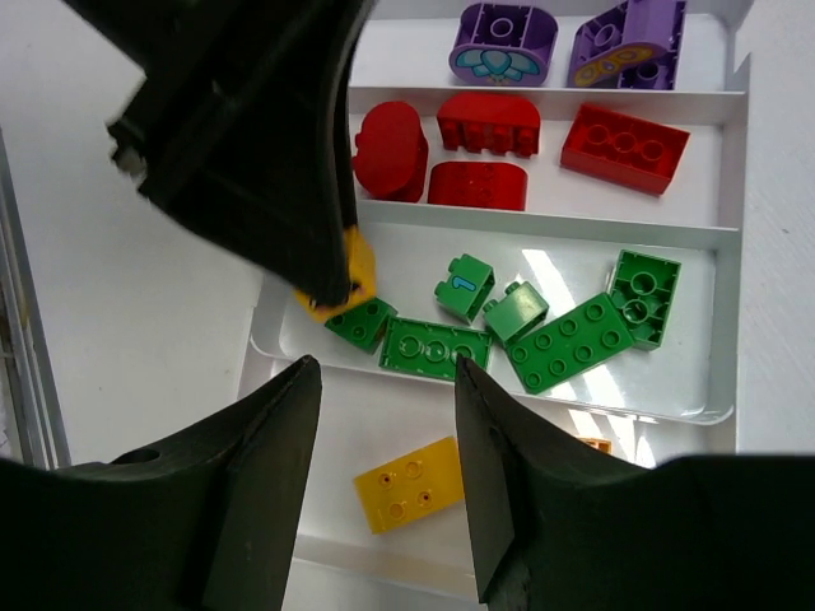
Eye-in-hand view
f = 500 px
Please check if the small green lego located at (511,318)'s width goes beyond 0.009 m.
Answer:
Yes.
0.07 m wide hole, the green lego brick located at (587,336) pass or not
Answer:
Yes.
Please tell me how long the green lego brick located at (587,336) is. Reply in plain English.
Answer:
close to 0.064 m
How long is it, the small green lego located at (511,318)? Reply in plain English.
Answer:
close to 0.032 m
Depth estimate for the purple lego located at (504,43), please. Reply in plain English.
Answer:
About 0.302 m from the camera.
